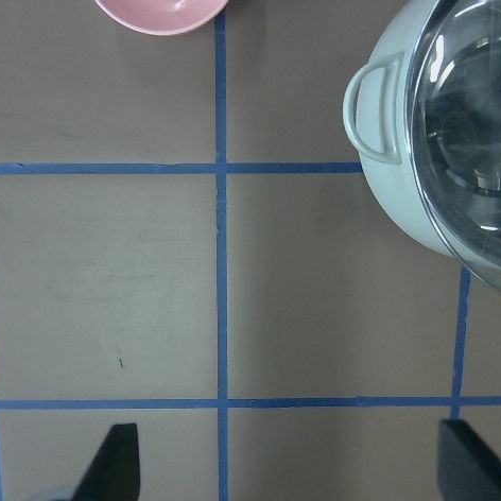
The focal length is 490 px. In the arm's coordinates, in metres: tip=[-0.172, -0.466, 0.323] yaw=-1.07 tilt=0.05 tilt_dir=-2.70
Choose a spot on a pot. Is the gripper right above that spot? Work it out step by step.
Pot: at (463, 105)
Going straight down, the gripper lands at: (259, 264)
Error right in the image ≈ 0.173 m
Error up in the image ≈ 0.141 m
Image right, in the arm's axes = (cos(yaw), sin(yaw)) = (cos(-1.07), sin(-1.07)) = (0.480, -0.877)
Image up, in the arm's axes = (-sin(yaw), cos(yaw)) = (0.877, 0.480)
Move = error right × image right + error up × image up = 0.173 × (0.480, -0.877) + 0.141 × (0.877, 0.480) = (0.207, -0.084) m
New position = tip + move = (-0.172, -0.466) + (0.207, -0.084) = (0.035, -0.550) m
Length of the move = √(0.207² + (-0.084)²) = 0.223 m
Lined up (within 0.02 m)? 0.223 ≥ 0.02, so no
